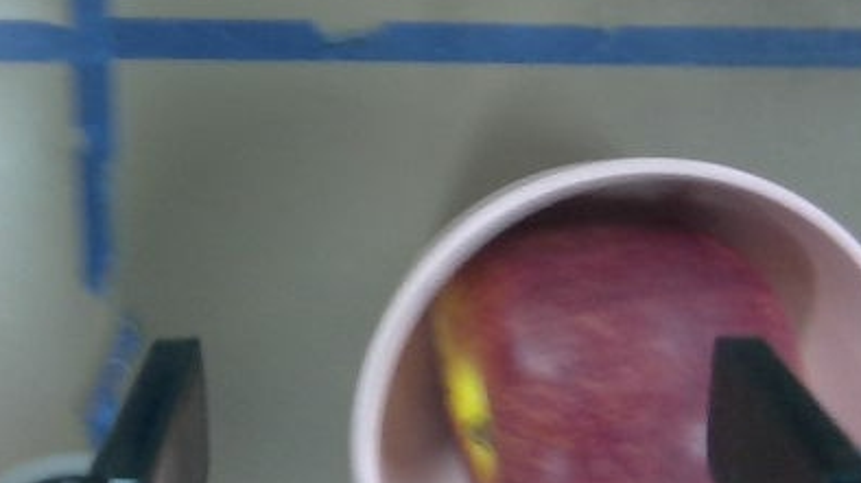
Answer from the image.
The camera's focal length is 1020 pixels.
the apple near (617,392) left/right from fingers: right by 34 mm
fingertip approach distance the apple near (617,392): 42 mm
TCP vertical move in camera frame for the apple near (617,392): down
